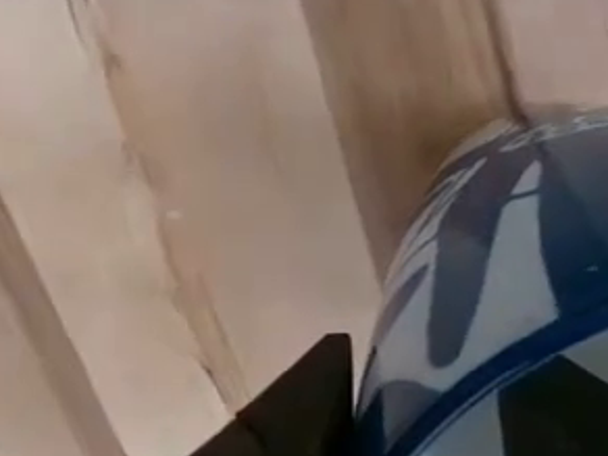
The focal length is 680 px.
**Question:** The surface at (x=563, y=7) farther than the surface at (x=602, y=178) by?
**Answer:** 4.5 centimetres

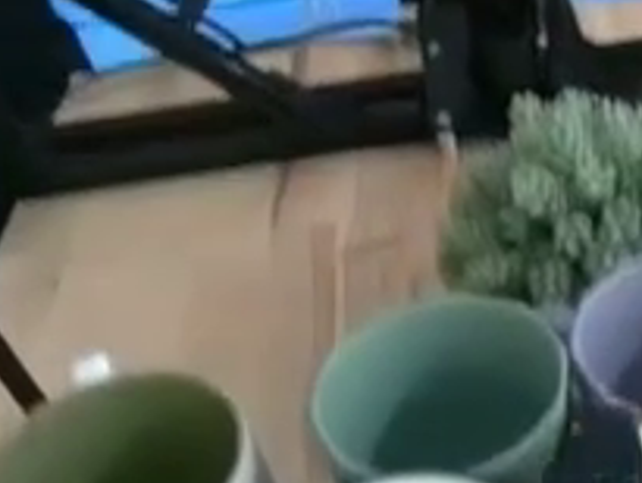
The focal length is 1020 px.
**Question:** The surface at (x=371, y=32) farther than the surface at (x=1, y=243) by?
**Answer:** 15.5 centimetres

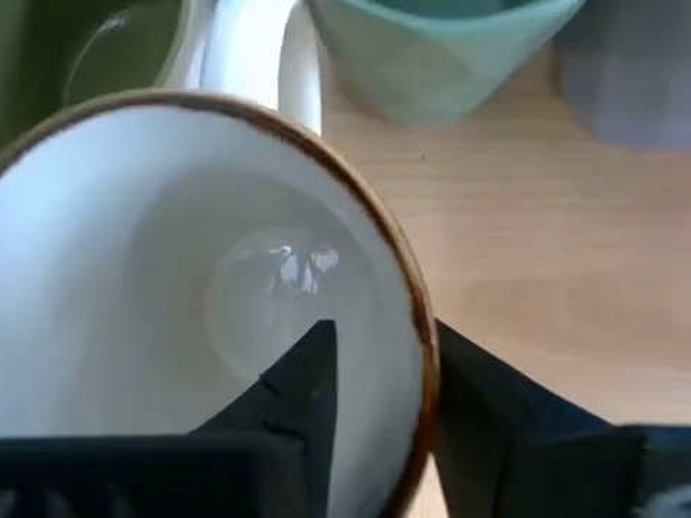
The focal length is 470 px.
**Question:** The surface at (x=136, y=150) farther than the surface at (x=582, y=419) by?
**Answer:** 2.4 centimetres

